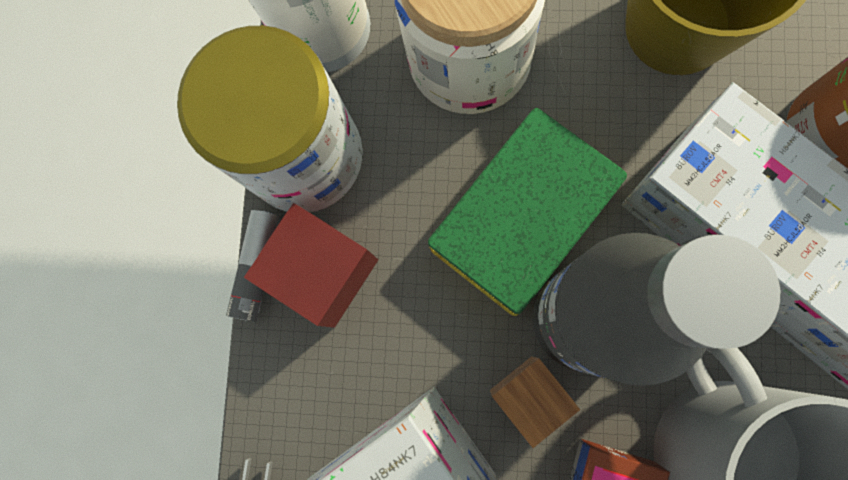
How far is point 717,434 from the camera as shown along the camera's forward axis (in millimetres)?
312

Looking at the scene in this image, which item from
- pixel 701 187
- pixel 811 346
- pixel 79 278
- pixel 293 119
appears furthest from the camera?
pixel 79 278

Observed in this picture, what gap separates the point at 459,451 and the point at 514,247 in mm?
122

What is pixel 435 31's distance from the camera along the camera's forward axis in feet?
1.084

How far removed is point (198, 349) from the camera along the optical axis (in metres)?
1.311

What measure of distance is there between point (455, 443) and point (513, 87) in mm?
207

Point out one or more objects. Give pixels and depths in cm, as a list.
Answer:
- cube [311,267]: 37.8 cm
- sponge [526,211]: 39.1 cm

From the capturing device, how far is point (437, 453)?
252mm

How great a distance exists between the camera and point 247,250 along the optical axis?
0.413 metres

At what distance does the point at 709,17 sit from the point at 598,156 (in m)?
0.124

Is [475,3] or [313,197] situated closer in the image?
[475,3]

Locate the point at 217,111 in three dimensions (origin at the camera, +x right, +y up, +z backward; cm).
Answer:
(-9.7, 6.1, -32.9)

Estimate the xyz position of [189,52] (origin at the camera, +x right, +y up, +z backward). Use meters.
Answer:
(-0.470, 0.376, -1.399)

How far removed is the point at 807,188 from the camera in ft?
1.127

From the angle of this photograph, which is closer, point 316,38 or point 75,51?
point 316,38

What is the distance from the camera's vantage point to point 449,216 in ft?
1.291

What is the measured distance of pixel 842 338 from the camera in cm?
34.0

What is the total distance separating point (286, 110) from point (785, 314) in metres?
0.278
